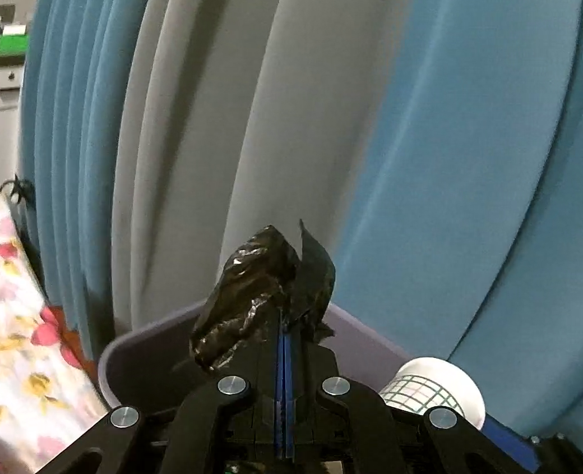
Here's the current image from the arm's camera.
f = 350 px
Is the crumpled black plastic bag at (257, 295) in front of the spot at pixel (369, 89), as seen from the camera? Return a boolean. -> true
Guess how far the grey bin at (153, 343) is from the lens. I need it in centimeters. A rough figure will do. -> ~24 cm
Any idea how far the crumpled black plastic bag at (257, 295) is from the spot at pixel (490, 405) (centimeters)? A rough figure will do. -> ~26 cm
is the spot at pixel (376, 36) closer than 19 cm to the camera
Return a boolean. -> false
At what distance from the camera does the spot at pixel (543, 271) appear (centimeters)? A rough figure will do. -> ~20 cm
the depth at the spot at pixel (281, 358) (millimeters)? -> ~95 mm
